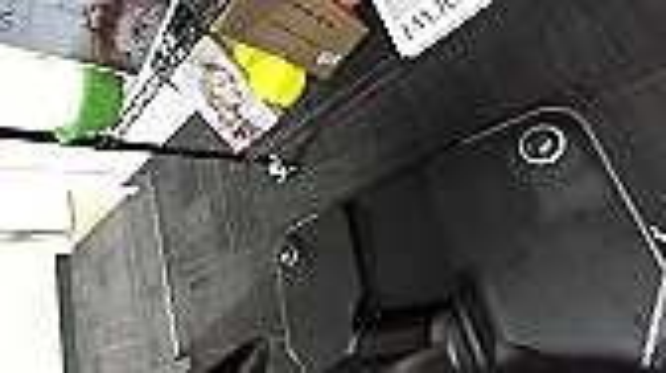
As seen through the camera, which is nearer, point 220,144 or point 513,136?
point 513,136

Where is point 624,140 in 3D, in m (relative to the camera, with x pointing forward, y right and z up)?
(0.580, 0.508, 0.082)

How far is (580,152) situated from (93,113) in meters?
0.770

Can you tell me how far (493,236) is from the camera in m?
0.511

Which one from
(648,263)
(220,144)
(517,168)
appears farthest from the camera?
(220,144)

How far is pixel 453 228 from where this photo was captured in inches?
21.71

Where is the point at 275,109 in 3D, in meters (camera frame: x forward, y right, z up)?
(0.912, -0.126, 0.212)

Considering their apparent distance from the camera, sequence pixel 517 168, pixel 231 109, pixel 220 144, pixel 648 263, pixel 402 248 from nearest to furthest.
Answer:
pixel 648 263 → pixel 517 168 → pixel 402 248 → pixel 231 109 → pixel 220 144

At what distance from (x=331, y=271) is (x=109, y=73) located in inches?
21.67

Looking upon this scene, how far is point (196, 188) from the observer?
1404mm

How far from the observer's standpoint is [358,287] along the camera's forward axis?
65.6 centimetres

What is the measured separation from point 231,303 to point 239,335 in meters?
0.112

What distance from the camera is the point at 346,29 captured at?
70.6cm

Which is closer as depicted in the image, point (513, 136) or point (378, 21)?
point (513, 136)

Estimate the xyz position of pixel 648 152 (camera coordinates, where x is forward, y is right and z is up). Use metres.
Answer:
(0.559, 0.528, 0.060)

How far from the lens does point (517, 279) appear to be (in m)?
0.481

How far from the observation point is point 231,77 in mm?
844

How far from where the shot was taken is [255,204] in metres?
1.166

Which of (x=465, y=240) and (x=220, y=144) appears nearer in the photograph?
(x=465, y=240)

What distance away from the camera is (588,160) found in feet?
1.451

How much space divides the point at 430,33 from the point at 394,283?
45.7cm

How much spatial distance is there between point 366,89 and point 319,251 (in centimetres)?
47.1

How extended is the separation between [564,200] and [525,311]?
6.24 inches
